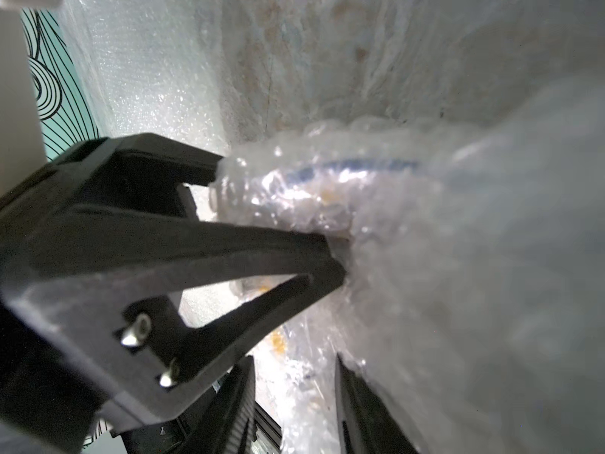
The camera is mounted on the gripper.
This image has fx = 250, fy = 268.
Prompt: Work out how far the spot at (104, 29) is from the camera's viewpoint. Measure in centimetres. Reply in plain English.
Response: The spot at (104, 29) sits about 26.5 centimetres away.

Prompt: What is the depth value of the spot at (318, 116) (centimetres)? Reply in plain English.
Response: Roughly 11.7 centimetres from the viewpoint.

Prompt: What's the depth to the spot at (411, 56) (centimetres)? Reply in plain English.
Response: Roughly 8.7 centimetres.

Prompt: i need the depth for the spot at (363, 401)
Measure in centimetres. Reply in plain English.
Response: 7.3 centimetres, roughly.

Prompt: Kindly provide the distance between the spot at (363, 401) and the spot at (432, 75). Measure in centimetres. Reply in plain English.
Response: Around 9.6 centimetres.

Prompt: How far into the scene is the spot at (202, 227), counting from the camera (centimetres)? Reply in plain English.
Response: 6.7 centimetres.

